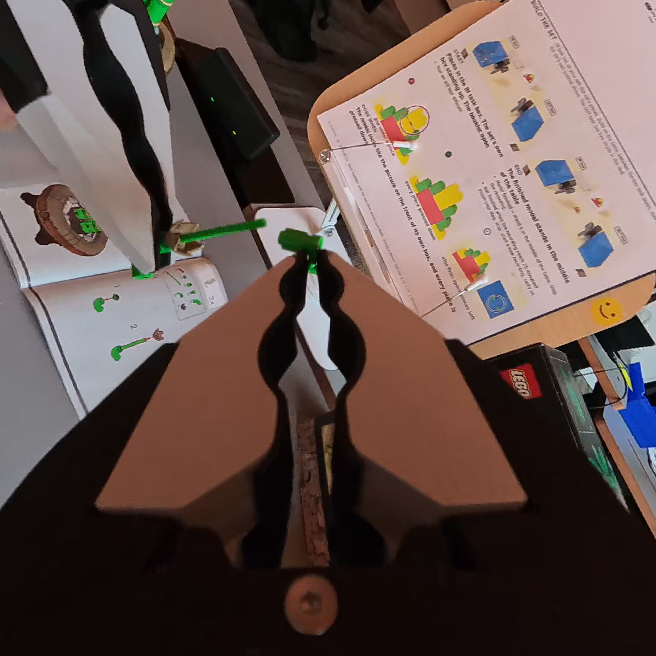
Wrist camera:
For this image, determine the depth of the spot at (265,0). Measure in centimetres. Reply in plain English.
Relative to the camera, the spot at (265,0) sits at a depth of 212.8 cm.
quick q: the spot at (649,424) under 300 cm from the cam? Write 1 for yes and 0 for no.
1
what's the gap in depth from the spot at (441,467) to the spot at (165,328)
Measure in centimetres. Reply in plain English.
How much farther the spot at (165,328) is than the spot at (441,467) from the camera: 33.1 cm.
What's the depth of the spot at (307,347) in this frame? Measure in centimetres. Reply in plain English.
Looking through the camera, the spot at (307,347) is about 54.2 cm away.
